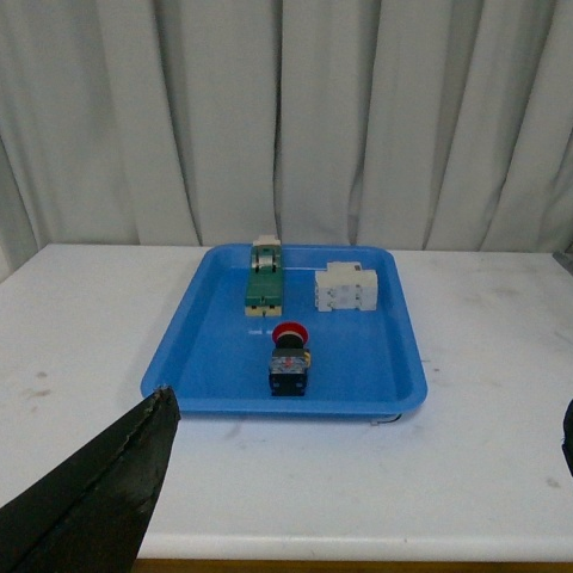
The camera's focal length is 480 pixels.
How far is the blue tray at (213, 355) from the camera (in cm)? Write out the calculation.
Actual span ≈ 25.8 cm
Edges: (169, 327), (412, 334)
Apparent span = √((412 − 169)² + (334 − 327)²) = 243 px
Depth = focal length × actual span / apparent span = 480 × 25.8 / 243 = 51.0 cm
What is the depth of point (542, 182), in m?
0.66
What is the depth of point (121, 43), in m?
0.56
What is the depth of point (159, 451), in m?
0.09
